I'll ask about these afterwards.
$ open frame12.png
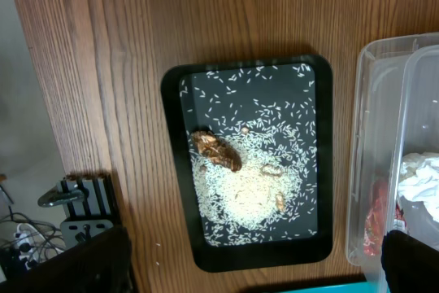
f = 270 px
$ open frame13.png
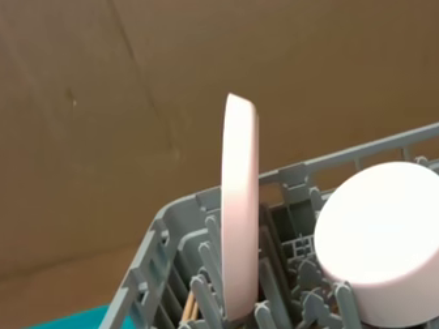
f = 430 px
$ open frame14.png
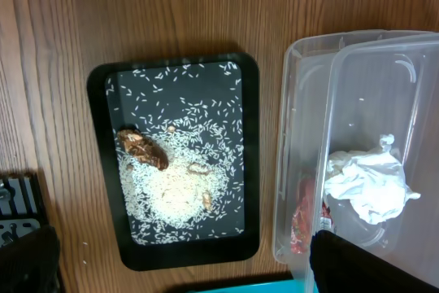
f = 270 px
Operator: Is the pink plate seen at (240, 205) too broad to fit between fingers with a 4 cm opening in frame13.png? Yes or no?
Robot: no
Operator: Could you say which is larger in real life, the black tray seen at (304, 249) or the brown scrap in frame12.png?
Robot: the black tray
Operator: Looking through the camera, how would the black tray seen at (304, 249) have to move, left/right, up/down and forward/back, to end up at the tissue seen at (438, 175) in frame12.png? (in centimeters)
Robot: right by 14.4 cm, up by 11.9 cm, back by 8.4 cm
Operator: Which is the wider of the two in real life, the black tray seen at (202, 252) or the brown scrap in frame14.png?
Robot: the black tray
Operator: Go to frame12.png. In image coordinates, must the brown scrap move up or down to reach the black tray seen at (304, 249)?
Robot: down
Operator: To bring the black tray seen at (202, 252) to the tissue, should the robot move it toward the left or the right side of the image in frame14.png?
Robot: right
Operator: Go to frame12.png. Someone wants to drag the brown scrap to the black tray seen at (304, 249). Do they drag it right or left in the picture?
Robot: right
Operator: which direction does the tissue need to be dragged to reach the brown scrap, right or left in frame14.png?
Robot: left
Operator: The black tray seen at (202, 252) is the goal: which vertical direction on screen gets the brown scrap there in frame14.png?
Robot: down
